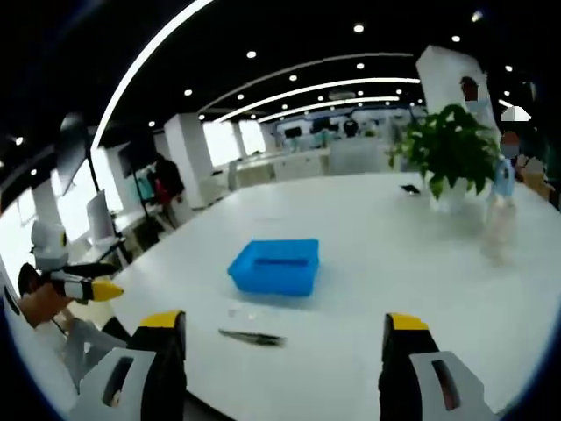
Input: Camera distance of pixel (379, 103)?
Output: 4.02 m
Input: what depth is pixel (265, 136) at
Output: 5.16 m
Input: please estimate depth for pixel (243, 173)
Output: 3.51 m
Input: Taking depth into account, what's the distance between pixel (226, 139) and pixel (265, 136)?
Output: 1.16 m
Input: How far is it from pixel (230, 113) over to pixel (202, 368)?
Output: 5.46 m
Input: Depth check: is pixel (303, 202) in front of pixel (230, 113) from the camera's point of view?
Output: yes
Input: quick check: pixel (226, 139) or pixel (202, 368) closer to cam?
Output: pixel (202, 368)
